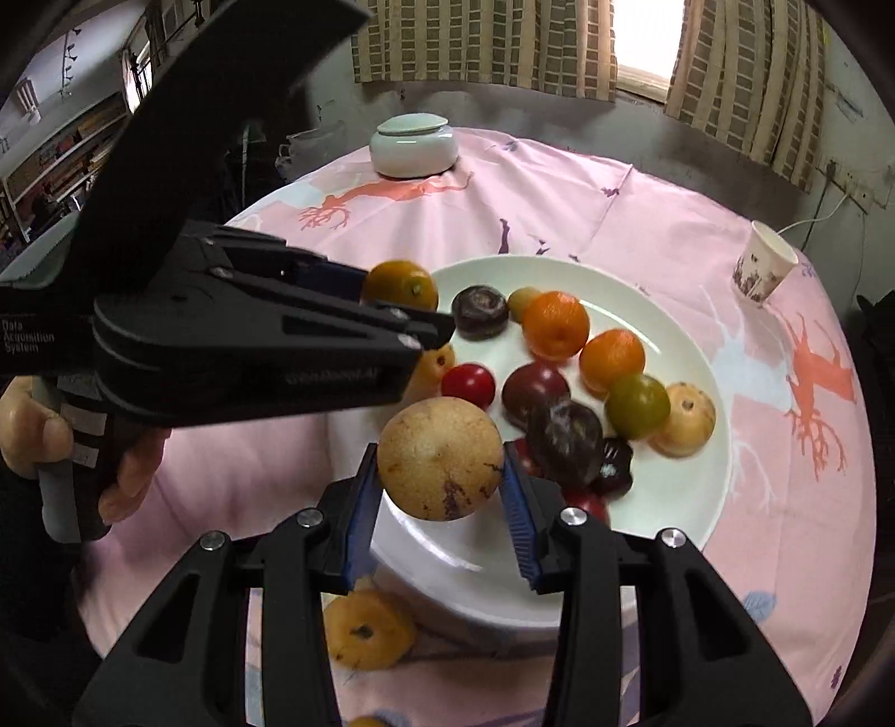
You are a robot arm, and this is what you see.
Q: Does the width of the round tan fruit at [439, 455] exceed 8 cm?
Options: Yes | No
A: No
